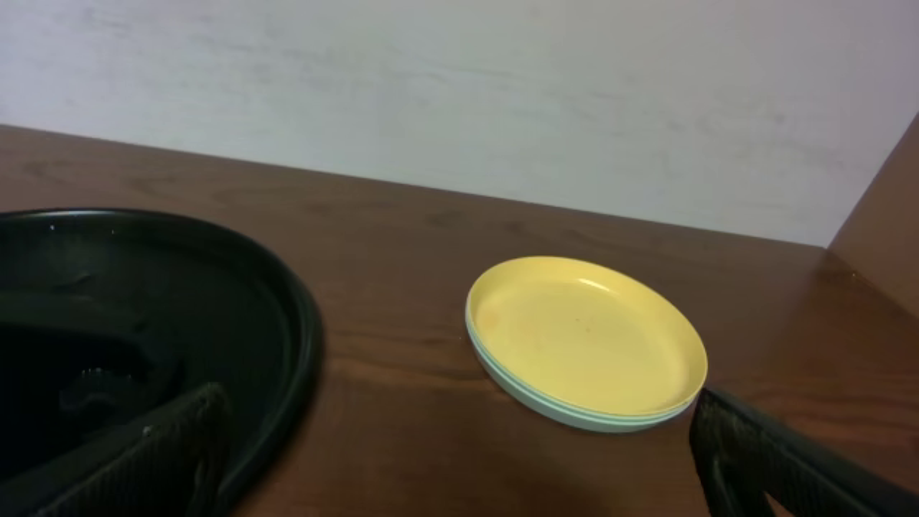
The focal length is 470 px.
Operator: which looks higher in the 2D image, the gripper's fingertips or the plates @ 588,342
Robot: the plates @ 588,342
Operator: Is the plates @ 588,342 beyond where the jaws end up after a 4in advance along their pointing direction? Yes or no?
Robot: yes
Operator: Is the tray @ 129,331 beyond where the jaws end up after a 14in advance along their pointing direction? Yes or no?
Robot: no
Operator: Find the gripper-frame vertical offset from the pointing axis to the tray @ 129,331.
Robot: 0.102m down
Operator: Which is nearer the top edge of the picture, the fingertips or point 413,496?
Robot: the fingertips
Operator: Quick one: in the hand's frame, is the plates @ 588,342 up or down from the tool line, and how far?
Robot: 0.148m down
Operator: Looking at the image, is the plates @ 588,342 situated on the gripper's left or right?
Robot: right
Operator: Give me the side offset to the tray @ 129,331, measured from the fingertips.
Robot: 0.219m to the left
